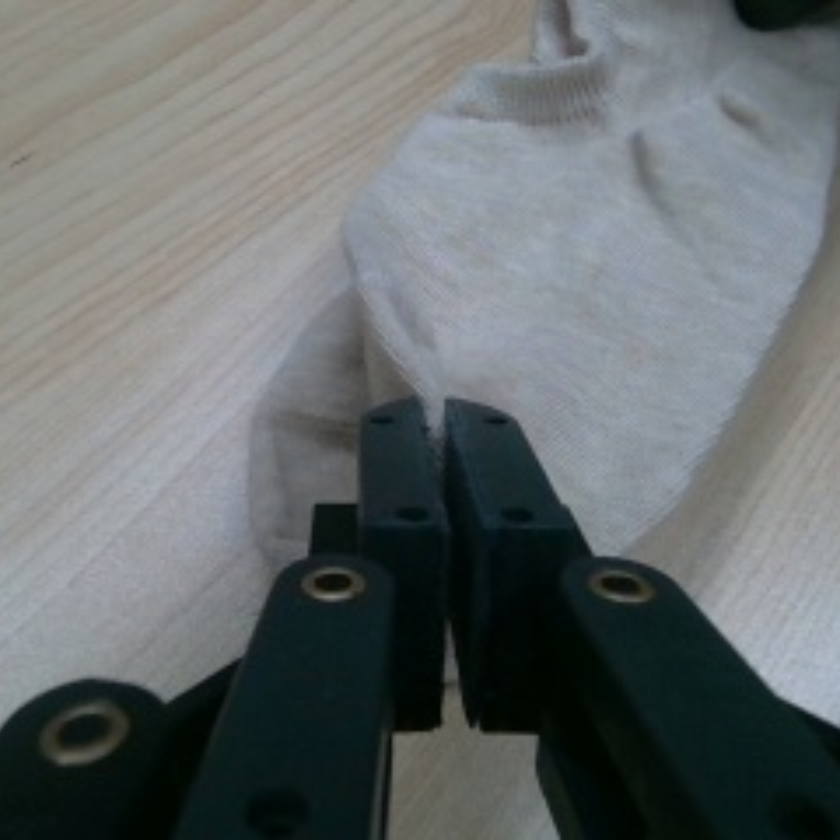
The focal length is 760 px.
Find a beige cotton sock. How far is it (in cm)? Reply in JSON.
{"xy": [586, 218], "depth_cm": 16.4}
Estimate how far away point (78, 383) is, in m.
0.16
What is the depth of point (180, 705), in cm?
6.7
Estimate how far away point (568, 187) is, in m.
0.17
